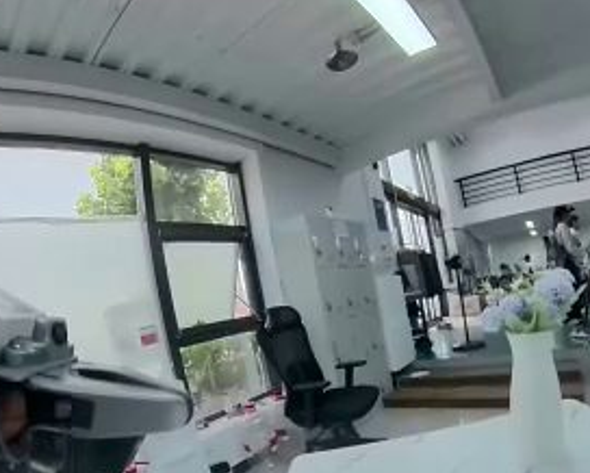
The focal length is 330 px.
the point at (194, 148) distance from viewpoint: 2.96 metres.
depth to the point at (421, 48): 1.95 metres.
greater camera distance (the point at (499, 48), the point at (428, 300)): The point at (428, 300).
